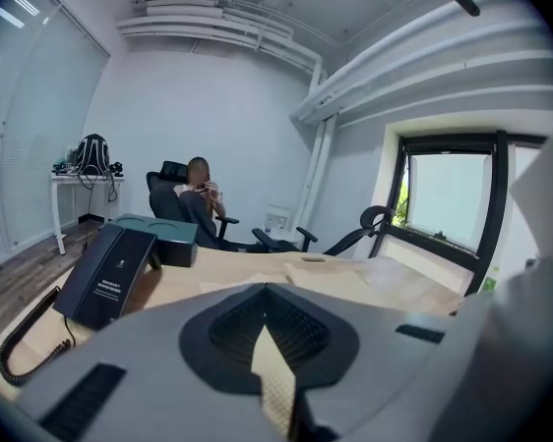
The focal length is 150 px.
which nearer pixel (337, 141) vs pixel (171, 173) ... Pixel (171, 173).
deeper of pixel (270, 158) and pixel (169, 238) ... Pixel (270, 158).
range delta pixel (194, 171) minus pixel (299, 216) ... -0.78 meters.
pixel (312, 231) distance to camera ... 1.84 meters.
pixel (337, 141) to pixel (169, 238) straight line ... 1.98 meters.
